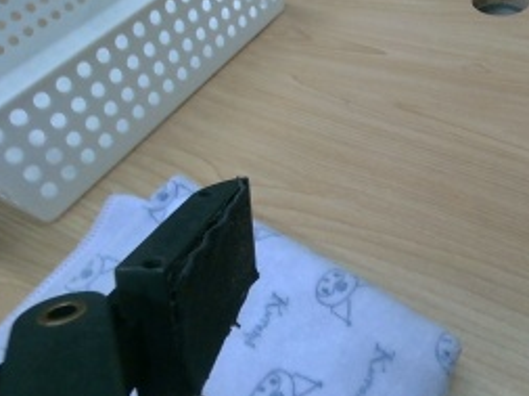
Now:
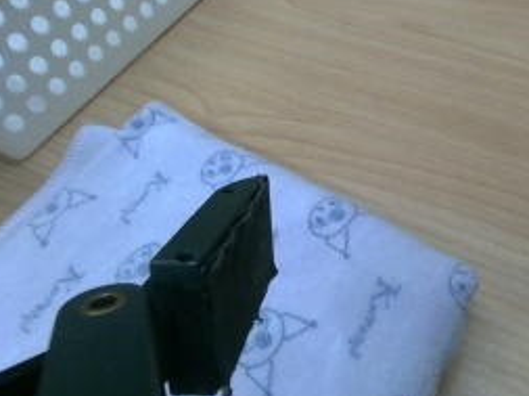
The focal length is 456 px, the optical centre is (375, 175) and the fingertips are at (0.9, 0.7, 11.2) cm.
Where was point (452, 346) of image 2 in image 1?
out of view
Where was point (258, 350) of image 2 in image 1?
out of view
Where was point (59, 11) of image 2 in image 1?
[95, 92]
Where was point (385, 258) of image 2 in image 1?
[382, 327]
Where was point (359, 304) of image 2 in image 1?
[359, 367]
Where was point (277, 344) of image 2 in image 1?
out of view
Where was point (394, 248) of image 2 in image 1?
[389, 317]
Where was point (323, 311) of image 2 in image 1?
[328, 372]
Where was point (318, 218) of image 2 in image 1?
[324, 289]
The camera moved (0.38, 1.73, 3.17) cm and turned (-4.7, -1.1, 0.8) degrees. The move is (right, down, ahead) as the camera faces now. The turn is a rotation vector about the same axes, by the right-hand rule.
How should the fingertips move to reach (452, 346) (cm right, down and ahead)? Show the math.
Same point in image 1: out of view, so can't triangulate
Depth: about 14.2 cm
Right of the camera = (x - centre x) * depth / focal length = (452 - 375) * 14.2 / 456 = 2.4 cm
Down from the camera = (y - centre y) * depth / focal length = (346 - 175) * 14.2 / 456 = 5.3 cm
From the fingertips = (right, down, depth) - fingertips = (2.4, 5.3, 14.2) - (0.9, 0.7, 11.2) = (1.5, 4.6, 3.0) cm
Between the fingers? no
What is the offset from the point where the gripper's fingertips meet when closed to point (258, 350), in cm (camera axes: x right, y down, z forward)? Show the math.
Same point in image 1: out of view, so can't triangulate
Depth: about 15.2 cm
Right of the camera = (x - centre x) * depth / focal length = (258 - 375) * 15.2 / 456 = -3.9 cm
Down from the camera = (y - centre y) * depth / focal length = (350 - 175) * 15.2 / 456 = 5.8 cm
From the fingertips = (right, down, depth) - fingertips = (-3.9, 5.8, 15.2) - (0.9, 0.7, 11.2) = (-4.8, 5.1, 4.0) cm
Between the fingers? no
